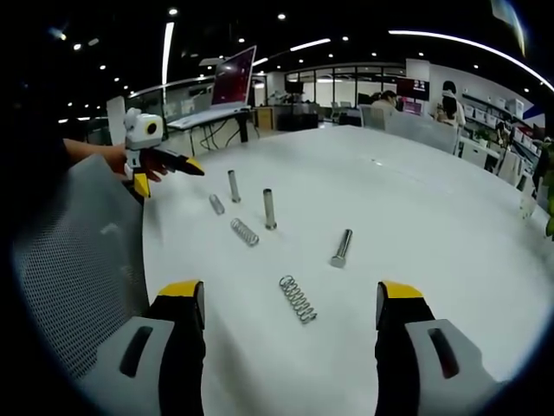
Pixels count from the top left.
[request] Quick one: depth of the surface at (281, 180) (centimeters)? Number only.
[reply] 39.6
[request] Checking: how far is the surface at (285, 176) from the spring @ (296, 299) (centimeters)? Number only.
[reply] 30.0
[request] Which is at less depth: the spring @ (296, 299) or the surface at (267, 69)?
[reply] spring @ (296, 299)
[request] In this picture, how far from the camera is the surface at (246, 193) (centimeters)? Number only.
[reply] 35.4
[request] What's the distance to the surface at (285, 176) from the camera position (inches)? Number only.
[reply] 16.4
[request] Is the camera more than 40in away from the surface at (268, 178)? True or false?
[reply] False
